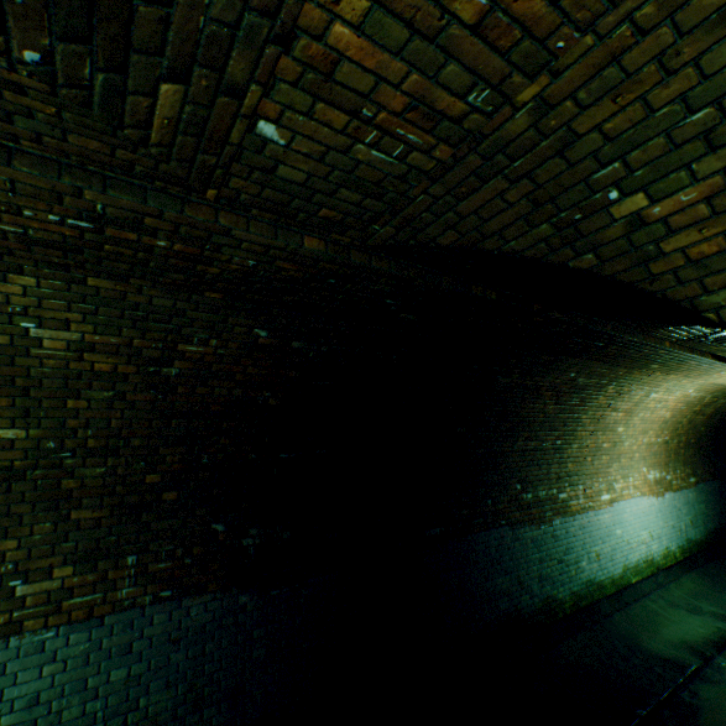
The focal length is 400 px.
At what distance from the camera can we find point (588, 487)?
26.3 feet

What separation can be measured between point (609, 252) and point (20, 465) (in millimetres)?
4383

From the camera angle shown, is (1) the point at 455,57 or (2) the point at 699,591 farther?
(2) the point at 699,591

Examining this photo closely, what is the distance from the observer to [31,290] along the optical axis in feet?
8.38

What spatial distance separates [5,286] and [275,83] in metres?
2.24

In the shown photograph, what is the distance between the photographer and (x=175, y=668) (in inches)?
143

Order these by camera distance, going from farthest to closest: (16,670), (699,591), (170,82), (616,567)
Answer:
(699,591), (616,567), (16,670), (170,82)

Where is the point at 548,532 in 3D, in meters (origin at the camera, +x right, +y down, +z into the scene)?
(3.37, 3.08, 7.06)

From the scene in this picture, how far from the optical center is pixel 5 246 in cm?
209

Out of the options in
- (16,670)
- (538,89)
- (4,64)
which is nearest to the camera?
(4,64)

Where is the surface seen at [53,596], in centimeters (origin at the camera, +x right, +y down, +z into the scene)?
(-258, 196, 328)

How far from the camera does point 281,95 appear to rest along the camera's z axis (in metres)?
1.47

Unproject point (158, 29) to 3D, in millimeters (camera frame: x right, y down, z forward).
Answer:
(-573, -938, 1145)

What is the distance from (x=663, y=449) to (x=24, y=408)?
1273cm

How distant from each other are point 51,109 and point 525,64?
5.31 ft

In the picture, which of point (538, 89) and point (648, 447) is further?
point (648, 447)

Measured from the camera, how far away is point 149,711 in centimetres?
346

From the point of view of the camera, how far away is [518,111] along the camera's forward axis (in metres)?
1.57

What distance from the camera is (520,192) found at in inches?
75.2

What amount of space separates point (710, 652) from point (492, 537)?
13.9 ft

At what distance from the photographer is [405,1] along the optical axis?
119 cm

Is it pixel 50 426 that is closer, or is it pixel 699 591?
pixel 50 426

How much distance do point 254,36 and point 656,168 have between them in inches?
63.5
